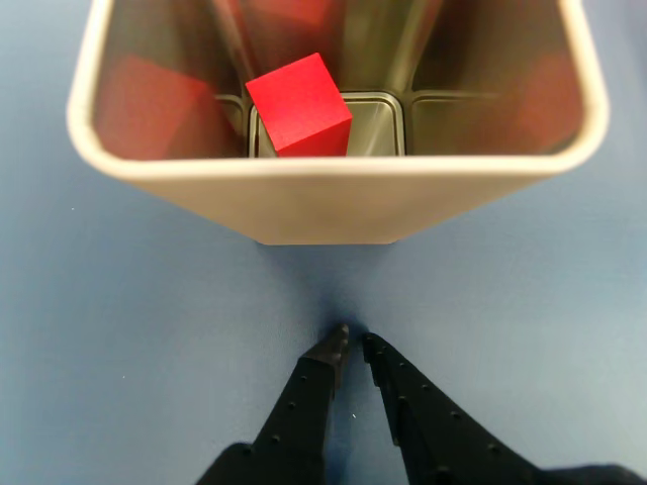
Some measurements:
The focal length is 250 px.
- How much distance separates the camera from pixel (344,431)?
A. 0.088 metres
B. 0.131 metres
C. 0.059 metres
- B
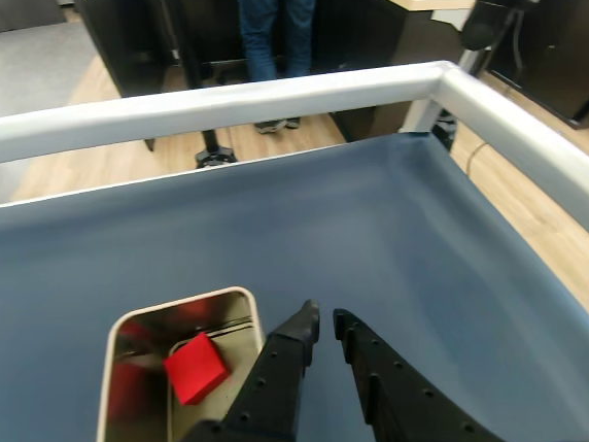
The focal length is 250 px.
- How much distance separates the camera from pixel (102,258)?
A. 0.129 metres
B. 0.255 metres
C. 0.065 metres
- B
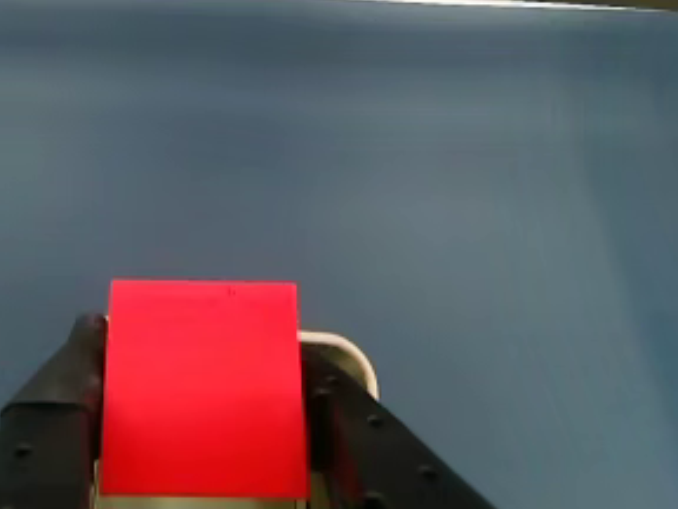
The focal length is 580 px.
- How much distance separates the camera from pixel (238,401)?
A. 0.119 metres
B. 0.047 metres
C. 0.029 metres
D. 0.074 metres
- A
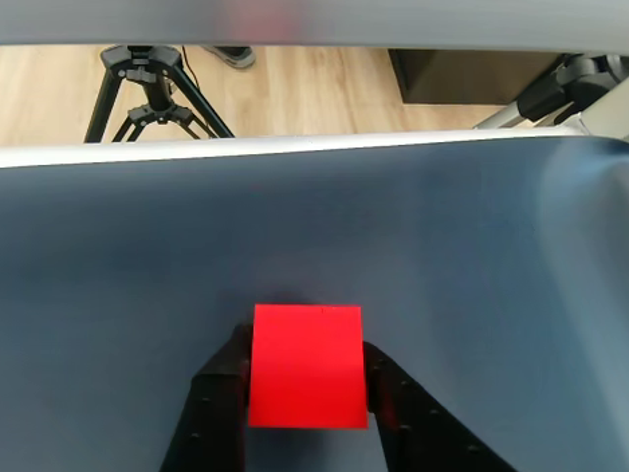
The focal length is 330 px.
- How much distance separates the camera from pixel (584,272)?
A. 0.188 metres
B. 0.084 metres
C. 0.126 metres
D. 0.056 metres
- A
